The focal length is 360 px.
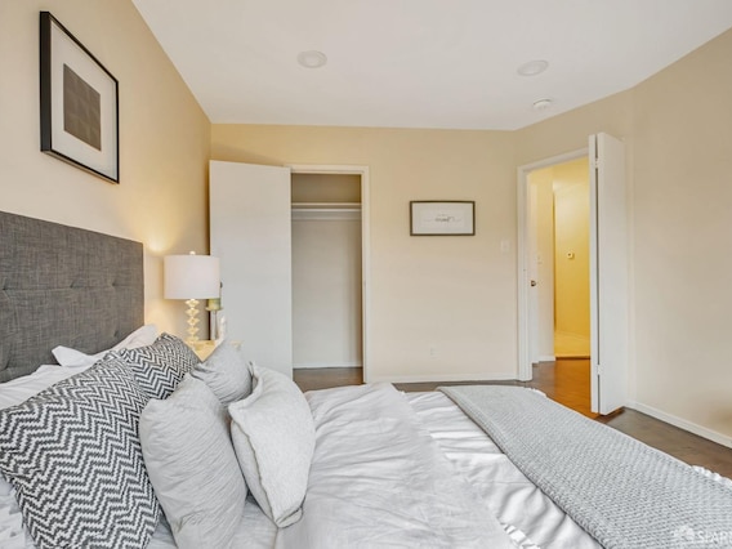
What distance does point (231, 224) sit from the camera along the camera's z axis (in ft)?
10.3

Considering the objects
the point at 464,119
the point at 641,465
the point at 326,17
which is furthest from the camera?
the point at 464,119

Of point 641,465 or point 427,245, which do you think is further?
point 427,245

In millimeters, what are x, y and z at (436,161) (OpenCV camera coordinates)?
(708, -1155, 3734)

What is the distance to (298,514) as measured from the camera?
0.82 metres

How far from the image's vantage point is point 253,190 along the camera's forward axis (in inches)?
125

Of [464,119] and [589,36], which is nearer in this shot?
[589,36]

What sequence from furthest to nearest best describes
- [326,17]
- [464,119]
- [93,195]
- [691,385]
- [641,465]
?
[464,119]
[691,385]
[326,17]
[93,195]
[641,465]

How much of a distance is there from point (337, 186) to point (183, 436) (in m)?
3.86

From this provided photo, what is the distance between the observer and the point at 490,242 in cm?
379

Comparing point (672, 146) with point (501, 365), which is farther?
point (501, 365)

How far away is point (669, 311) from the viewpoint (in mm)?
2774

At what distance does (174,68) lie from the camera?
246 cm

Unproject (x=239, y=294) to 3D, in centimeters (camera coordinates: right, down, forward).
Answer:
(-114, 18, 315)

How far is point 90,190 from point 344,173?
2473 millimetres

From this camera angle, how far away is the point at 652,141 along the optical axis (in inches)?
113

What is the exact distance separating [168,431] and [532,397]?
56.9 inches

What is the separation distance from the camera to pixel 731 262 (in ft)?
7.85

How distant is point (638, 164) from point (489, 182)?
1.21m

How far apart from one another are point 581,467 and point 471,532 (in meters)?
0.46

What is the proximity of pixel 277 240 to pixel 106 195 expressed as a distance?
171cm

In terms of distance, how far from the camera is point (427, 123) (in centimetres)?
359

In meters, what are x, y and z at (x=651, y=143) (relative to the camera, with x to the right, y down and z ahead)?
(2.18, -1.00, 2.88)
